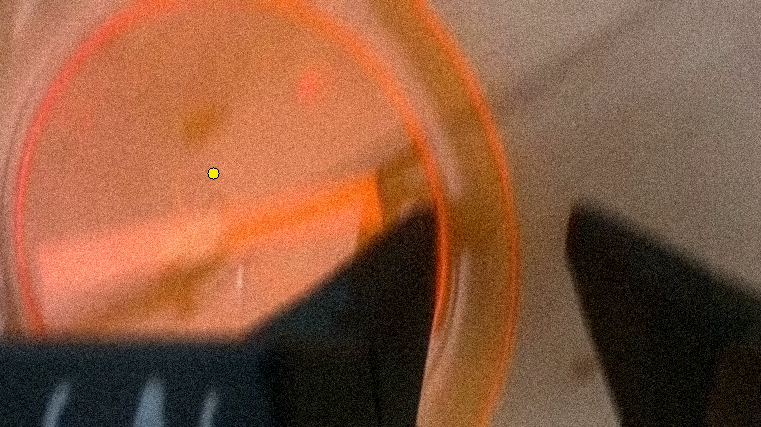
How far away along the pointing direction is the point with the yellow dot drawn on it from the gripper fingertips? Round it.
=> Roughly 0.02m ahead of the tips.
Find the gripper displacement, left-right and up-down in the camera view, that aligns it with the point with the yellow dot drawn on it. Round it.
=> 0.07m left and 0.01m up to line up with the point with the yellow dot drawn on it.
